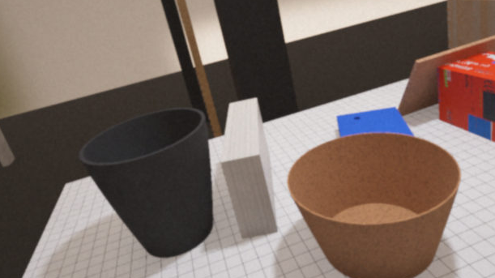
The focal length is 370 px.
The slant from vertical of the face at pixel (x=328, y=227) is 14 deg.
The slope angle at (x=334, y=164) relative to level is 75 deg.
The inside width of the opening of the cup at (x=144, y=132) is 0.093 metres.
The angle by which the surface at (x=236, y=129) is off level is 0 deg.
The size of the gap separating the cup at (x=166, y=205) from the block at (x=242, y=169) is 0.011 metres.
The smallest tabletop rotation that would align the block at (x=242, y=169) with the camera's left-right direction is 90 deg.
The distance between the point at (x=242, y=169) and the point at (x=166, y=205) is 0.061 metres.
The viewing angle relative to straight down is 66 deg.
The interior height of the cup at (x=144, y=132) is 0.095 metres.
